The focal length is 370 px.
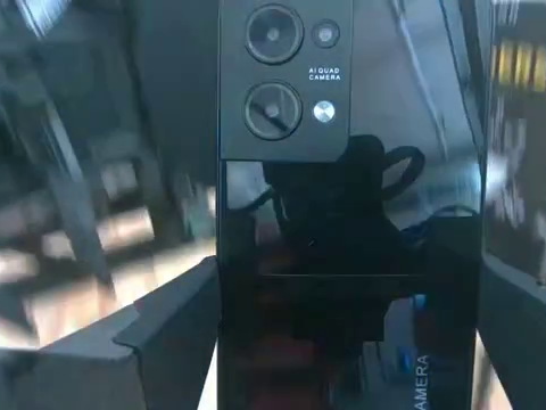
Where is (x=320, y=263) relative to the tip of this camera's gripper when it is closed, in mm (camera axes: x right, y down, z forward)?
(-9, -4, -12)

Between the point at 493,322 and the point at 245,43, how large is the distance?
0.093 metres

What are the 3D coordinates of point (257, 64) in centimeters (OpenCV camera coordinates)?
(-0.4, -3.6, 9.4)

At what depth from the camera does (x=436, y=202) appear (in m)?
0.091

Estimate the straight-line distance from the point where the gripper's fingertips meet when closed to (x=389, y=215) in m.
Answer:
0.024

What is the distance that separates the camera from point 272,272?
9.7 cm

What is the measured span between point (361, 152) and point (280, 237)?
0.030 m

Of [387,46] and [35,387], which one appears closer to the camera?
[35,387]

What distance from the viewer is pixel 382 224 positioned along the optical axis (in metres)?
0.093

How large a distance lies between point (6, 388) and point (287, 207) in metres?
0.066

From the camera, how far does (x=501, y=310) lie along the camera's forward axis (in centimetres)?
8.3

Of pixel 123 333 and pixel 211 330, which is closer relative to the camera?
pixel 123 333

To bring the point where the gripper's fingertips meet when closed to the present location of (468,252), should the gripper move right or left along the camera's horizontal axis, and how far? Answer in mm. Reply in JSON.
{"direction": "right", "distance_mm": 29}

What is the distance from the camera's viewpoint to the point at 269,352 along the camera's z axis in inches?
3.86

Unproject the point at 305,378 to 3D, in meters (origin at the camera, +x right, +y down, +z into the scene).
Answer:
(0.009, 0.047, 0.098)

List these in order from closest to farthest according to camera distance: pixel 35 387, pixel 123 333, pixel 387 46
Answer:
pixel 35 387
pixel 123 333
pixel 387 46

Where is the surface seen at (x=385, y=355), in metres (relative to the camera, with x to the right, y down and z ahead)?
(0.030, 0.040, 0.095)

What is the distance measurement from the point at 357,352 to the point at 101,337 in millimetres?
63

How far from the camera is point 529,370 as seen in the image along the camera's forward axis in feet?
0.241

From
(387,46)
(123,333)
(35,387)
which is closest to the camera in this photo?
(35,387)

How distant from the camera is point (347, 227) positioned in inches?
3.70

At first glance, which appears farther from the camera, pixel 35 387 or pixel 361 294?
pixel 361 294

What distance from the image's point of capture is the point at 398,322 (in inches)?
3.69

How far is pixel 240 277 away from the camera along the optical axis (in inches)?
3.84

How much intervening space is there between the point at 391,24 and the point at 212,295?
0.081 meters

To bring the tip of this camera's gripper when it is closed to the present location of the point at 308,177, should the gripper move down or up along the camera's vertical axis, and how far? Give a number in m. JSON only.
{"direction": "up", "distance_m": 0.026}

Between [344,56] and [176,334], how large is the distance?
7.5 centimetres
